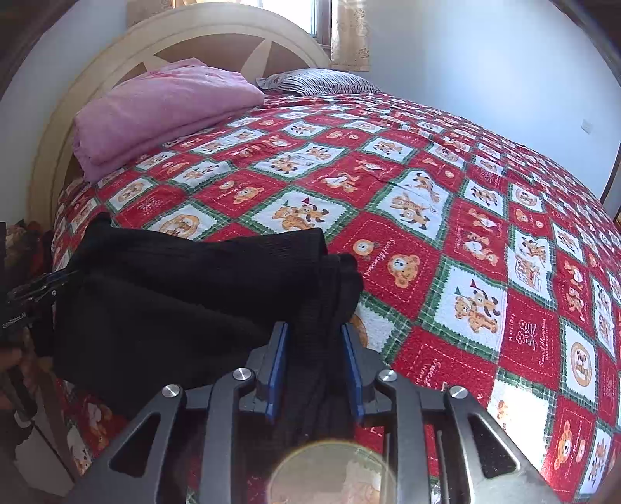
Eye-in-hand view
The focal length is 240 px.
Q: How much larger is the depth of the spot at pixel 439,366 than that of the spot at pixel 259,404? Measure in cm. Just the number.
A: 7.6
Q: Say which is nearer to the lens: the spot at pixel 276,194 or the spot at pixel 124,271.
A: spot at pixel 124,271
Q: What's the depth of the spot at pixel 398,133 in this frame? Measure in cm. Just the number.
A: 44.1
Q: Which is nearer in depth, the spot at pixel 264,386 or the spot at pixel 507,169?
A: spot at pixel 264,386
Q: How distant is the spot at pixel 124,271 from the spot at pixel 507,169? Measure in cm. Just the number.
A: 72.2
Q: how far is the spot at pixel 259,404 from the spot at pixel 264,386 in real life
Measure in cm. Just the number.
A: 0.7
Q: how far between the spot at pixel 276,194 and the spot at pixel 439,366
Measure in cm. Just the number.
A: 23.9
